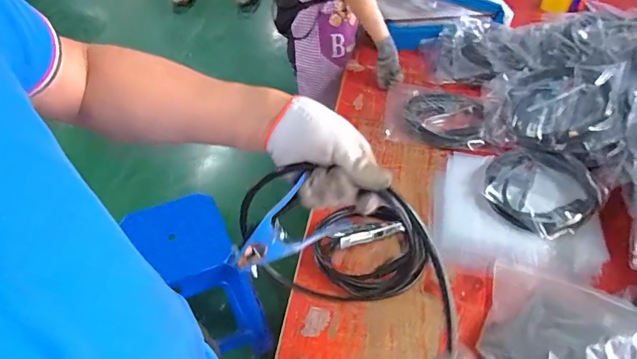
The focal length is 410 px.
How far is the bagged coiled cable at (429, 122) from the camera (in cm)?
112.3
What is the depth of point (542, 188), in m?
0.89
